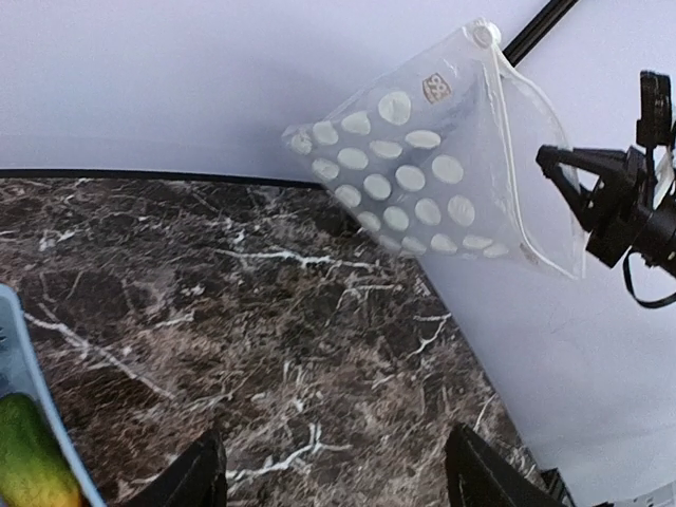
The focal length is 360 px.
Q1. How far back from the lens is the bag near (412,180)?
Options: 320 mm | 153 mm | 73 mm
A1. 320 mm

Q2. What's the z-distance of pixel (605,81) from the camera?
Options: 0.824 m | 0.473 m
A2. 0.473 m

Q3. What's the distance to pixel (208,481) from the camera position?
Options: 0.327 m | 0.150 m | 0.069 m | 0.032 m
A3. 0.069 m

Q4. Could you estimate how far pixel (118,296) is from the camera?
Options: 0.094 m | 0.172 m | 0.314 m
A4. 0.314 m

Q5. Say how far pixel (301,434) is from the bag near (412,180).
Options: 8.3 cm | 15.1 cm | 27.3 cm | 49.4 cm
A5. 27.3 cm

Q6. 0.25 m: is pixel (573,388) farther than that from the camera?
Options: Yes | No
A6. Yes

